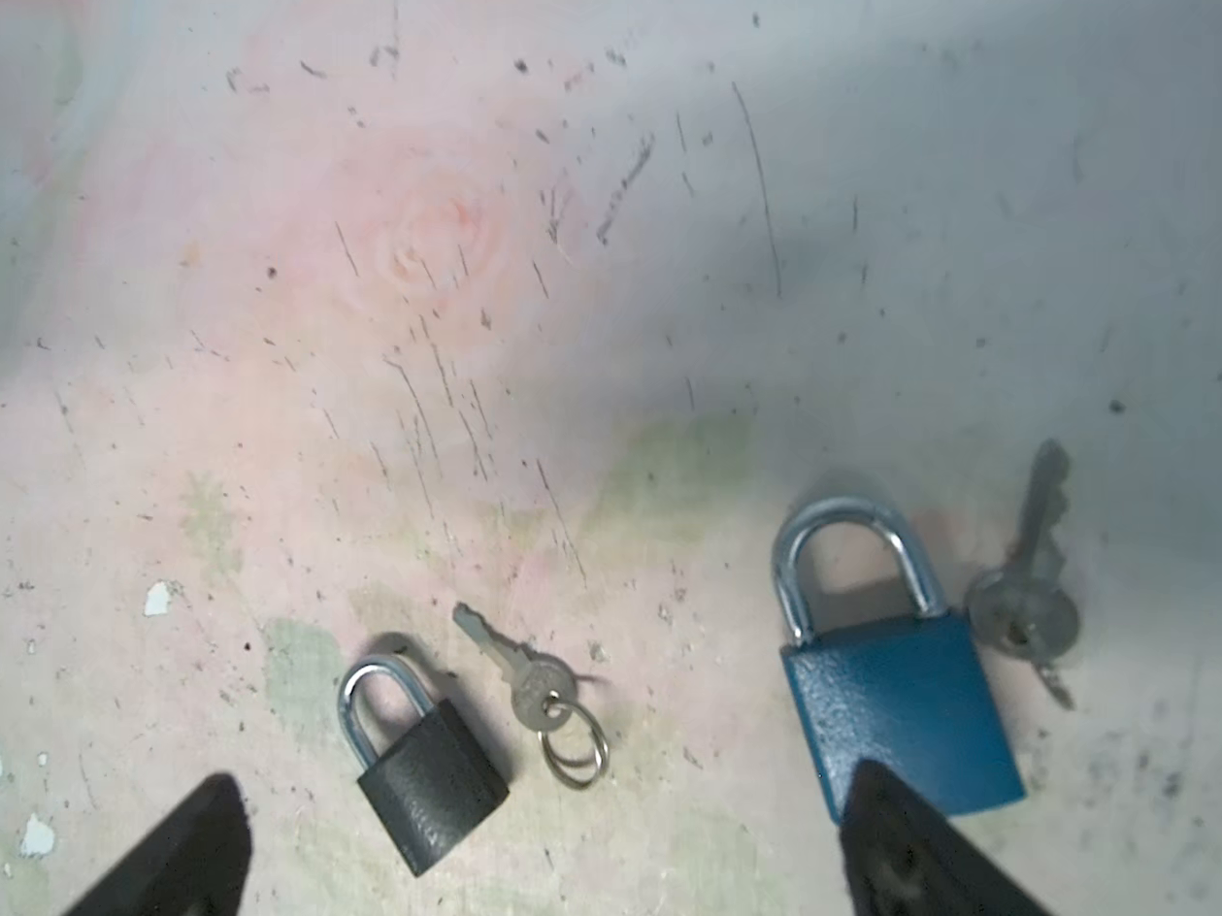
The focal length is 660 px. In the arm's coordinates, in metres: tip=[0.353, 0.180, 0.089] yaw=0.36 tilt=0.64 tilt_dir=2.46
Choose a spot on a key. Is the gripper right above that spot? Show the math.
Key: at (541, 680)
Spot straight below the gripper: (634, 664)
Gap right in the image ≈ -0.023 m
Gap up in the image ≈ -0.004 m
Image right, in the arm's axes = (cos(yaw), sin(yaw)) = (cos(0.36), sin(0.36)) = (0.936, 0.352)
Image up, in the arm's axes = (-sin(yaw), cos(yaw)) = (-0.352, 0.936)
Move = gap right · image right + gap up · image up = -0.023 · (0.936, 0.352) + (-0.004) · (-0.352, 0.936) = (-0.020, -0.012) m
Target = tip + move = (0.353, 0.180) + (-0.020, -0.012) = (0.333, 0.168) m
Length of the move = √((-0.020)² + (-0.012)²) = 0.023 m
Lined up (within 0.02 m)? 0.023 ≥ 0.02, so no
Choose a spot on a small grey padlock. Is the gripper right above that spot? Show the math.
Small grey padlock: at (431, 785)
Spot straight below the gripper: (634, 664)
Gap right in the image ≈ -0.050 m
Gap up in the image ≈ -0.029 m
Image right, in the arm's axes = (cos(yaw), sin(yaw)) = (cos(0.36), sin(0.36)) = (0.936, 0.352)
Image up, in the arm's axes = (-sin(yaw), cos(yaw)) = (-0.352, 0.936)
Move = gap right · image right + gap up · image up = -0.050 · (0.936, 0.352) + (-0.029) · (-0.352, 0.936) = (-0.037, -0.045) m
Target = tip + move = (0.353, 0.180) + (-0.037, -0.045) = (0.316, 0.135) m
Length of the move = √((-0.037)² + (-0.045)²) = 0.058 m
Lined up (within 0.02 m)? 0.058 ≥ 0.02, so no
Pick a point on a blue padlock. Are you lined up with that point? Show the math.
Blue padlock: at (890, 688)
Spot straight below the gripper: (634, 664)
Gap right in the image ≈ 0.056 m
Gap up in the image ≈ 0.004 m
Image right, in the arm's axes = (cos(yaw), sin(yaw)) = (cos(0.36), sin(0.36)) = (0.936, 0.352)
Image up, in the arm's axes = (-sin(yaw), cos(yaw)) = (-0.352, 0.936)
Move = gap right · image right + gap up · image up = 0.056 · (0.936, 0.352) + 0.004 · (-0.352, 0.936) = (0.051, 0.023) m
Target = tip + move = (0.353, 0.180) + (0.051, 0.023) = (0.404, 0.203) m
Length of the move = √(0.051² + 0.023²) = 0.056 m
Lined up (within 0.02 m)? 0.056 ≥ 0.02, so no
